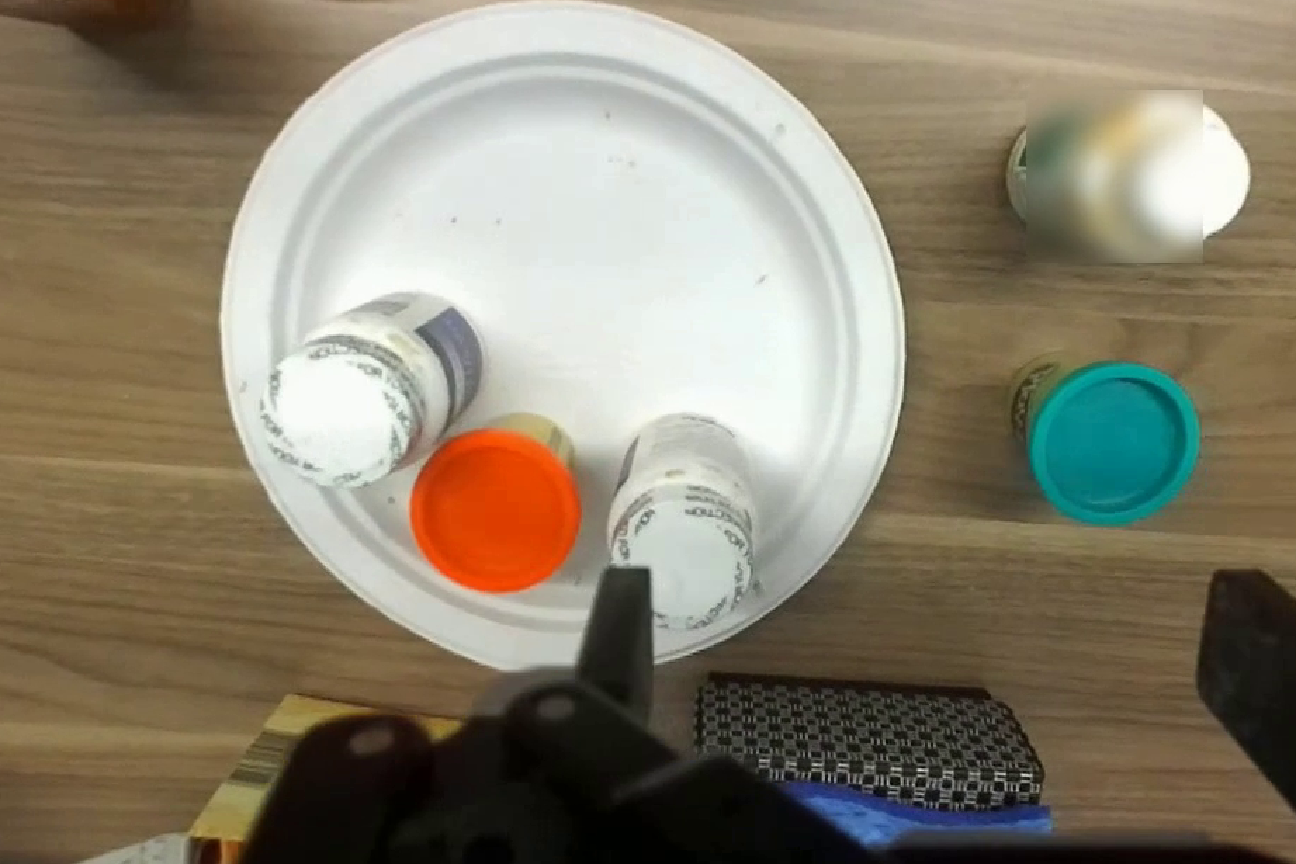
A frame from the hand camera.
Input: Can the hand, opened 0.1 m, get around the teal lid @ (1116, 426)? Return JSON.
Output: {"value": true}
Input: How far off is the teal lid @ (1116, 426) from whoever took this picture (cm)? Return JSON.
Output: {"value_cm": 31.3}
